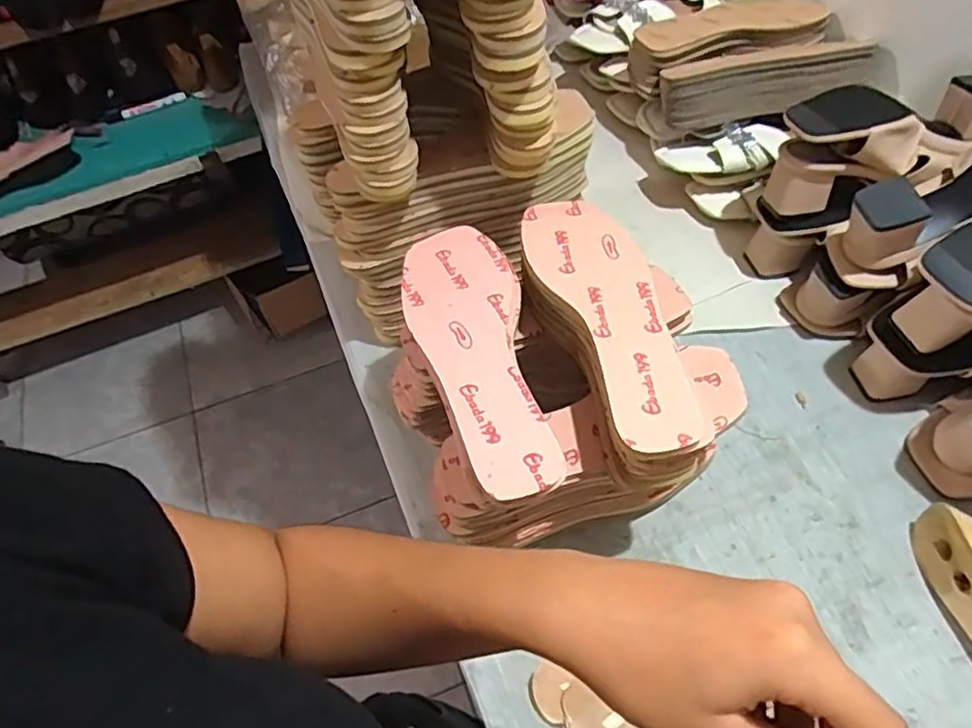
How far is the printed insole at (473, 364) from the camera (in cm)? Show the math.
Opposite edges: (439, 233), (527, 497)
Physical span ≈ 19.8 cm
Apparent span = √((527 - 439)² + (497 - 233)²) = 278 px
Focal length ≈ 660 px
Distance = focal length · physical span / apparent span = 660 · 19.8 / 278 = 47.0 cm
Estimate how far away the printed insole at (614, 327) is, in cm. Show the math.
Opposite edges: (545, 204), (694, 450)
Physical span ≈ 21.2 cm
Apparent span = √((694 - 545)² + (450 - 204)²) = 288 px
Distance = focal length · physical span / apparent span = 660 · 21.2 / 288 = 48.6 cm
